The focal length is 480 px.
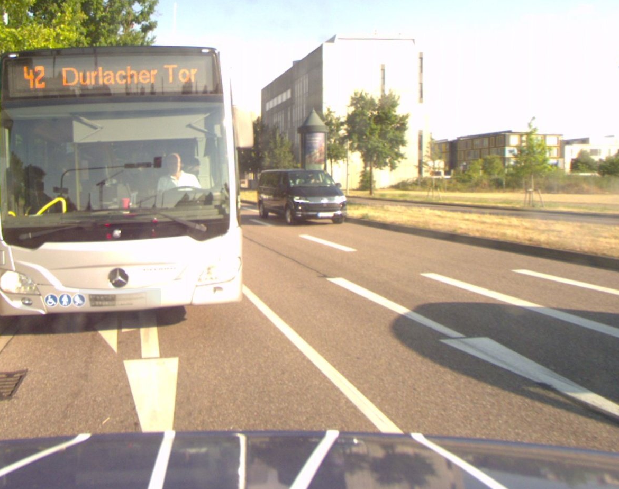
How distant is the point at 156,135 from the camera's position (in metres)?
4.53

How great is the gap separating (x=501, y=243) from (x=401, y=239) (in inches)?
103

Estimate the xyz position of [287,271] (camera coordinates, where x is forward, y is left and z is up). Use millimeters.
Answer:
(9096, 528, -481)

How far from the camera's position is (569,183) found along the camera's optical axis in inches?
2769

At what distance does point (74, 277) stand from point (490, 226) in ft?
44.6

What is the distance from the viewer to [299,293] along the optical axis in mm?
7455

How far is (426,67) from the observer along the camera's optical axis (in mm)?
83971

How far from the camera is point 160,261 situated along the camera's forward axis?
14.2 ft

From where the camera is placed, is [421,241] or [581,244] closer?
[581,244]

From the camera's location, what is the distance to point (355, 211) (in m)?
21.9

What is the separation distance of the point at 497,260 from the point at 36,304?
907 centimetres

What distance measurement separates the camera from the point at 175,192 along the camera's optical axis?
5455mm

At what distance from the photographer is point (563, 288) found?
847 centimetres

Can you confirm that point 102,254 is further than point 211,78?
No

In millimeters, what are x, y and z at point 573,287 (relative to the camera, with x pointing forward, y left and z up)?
(8462, -3546, -540)

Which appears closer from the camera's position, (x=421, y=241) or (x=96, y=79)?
(x=96, y=79)

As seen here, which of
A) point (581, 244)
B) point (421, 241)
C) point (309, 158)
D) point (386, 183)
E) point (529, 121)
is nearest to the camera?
point (581, 244)

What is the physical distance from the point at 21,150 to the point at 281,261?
5.73 meters

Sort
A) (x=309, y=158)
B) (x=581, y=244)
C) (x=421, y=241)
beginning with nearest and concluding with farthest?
(x=581, y=244)
(x=421, y=241)
(x=309, y=158)

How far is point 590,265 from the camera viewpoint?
9.77 meters

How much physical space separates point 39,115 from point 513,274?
315 inches

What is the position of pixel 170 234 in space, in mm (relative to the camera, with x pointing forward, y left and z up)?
(4523, 1366, 82)

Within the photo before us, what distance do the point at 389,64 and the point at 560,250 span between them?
76.6m
